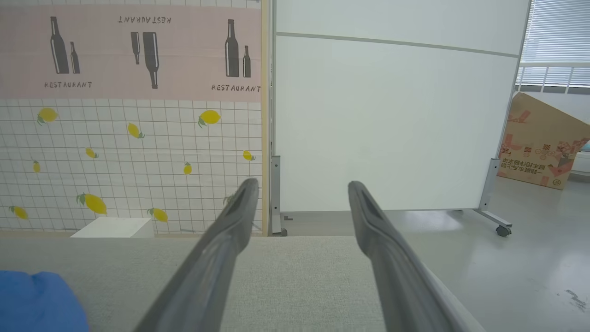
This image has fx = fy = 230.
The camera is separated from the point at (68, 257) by 366mm.
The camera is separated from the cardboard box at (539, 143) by 2196mm.
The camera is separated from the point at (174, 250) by 407mm.
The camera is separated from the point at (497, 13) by 1016mm.
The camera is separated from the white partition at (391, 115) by 1092mm.
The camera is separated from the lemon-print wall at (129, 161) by 858mm.
